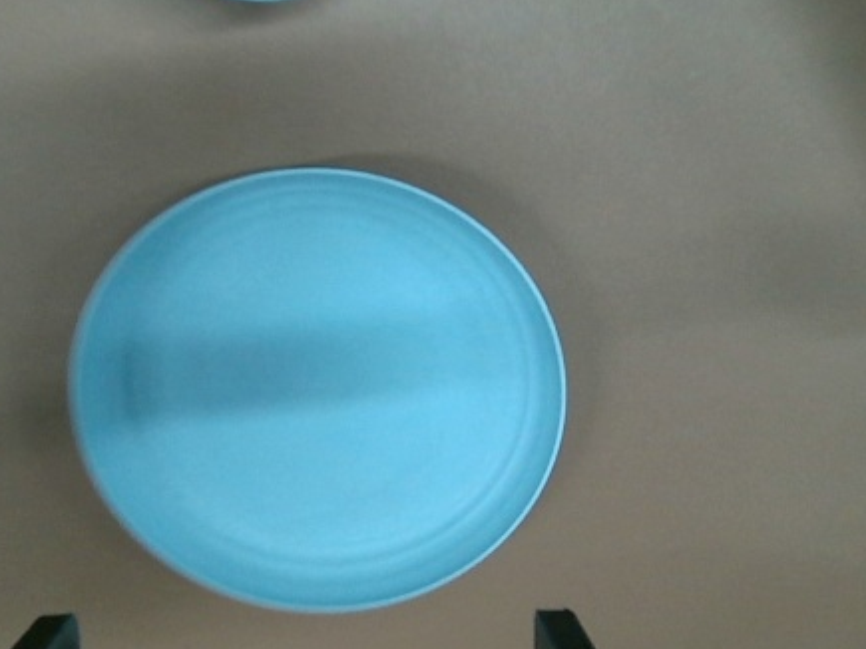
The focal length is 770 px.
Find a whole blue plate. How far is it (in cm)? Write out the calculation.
Pixel: (315, 385)
Endpoints: (68, 391), (566, 391)
Size in pixels = 566 - 68 = 498 px
True size ≈ 20.9 cm
Distance from the camera = focal length · true size / size in pixels = 770 · 20.9 / 498 = 32.3 cm
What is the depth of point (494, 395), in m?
0.329
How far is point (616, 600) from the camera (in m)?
0.372
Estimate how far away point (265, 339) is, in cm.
32.4
